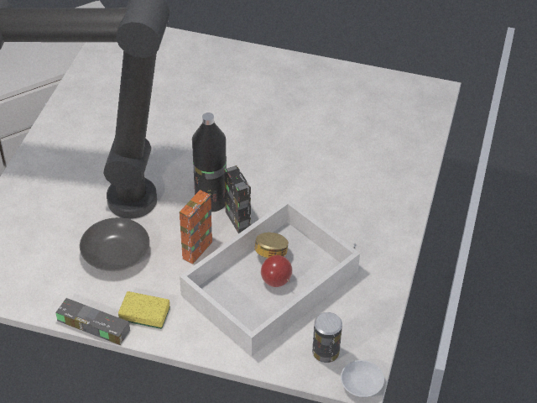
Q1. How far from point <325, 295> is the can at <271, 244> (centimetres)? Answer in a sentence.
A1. The segment joining the can at <271, 244> and point <325, 295> has a length of 19 cm.

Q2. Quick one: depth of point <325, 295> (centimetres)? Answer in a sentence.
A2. The estimated depth of point <325, 295> from the camera is 276 cm.

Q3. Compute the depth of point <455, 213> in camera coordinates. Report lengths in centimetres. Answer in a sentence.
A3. Point <455, 213> appears at a camera distance of 409 cm.

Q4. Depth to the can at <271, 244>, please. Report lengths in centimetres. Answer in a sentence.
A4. Seen from the camera, the can at <271, 244> lies at a depth of 279 cm.

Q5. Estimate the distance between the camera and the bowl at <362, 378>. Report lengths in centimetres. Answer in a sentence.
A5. The camera is separated from the bowl at <362, 378> by 259 cm.

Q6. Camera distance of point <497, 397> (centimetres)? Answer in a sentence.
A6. The camera sees point <497, 397> at a depth of 354 cm.

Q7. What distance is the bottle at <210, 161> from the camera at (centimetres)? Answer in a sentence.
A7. The picture puts the bottle at <210, 161> at a depth of 282 cm.

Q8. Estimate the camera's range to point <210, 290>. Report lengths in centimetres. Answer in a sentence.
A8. The range from the camera to point <210, 290> is 277 cm.

